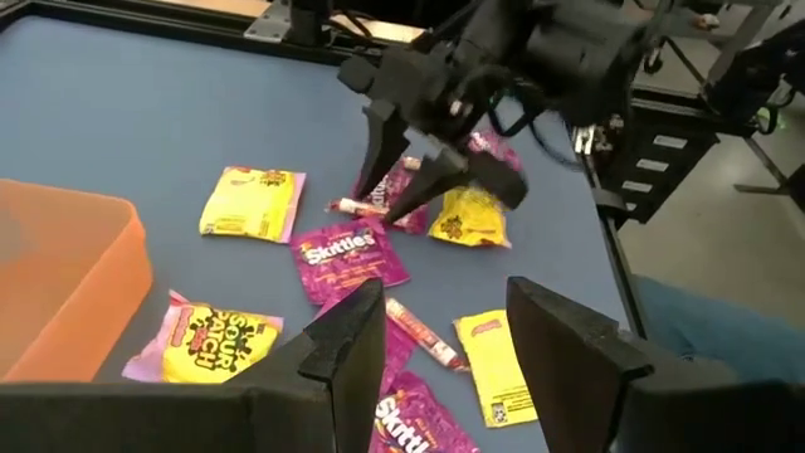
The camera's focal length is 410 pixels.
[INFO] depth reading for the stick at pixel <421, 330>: 0.295 m.
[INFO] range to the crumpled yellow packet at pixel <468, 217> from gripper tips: 0.266 m.
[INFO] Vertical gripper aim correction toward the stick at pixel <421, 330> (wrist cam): Down.
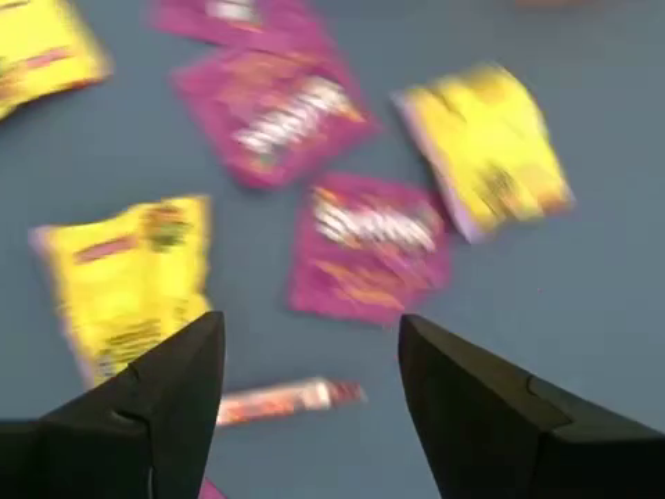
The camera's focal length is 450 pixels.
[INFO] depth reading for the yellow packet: 0.191 m.
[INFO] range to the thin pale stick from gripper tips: 0.107 m.
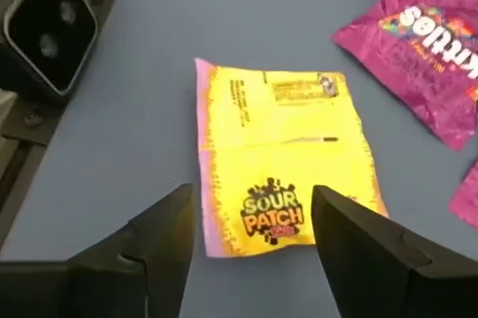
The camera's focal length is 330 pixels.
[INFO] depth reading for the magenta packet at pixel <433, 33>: 0.159 m.
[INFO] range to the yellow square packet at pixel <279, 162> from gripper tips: 0.025 m.
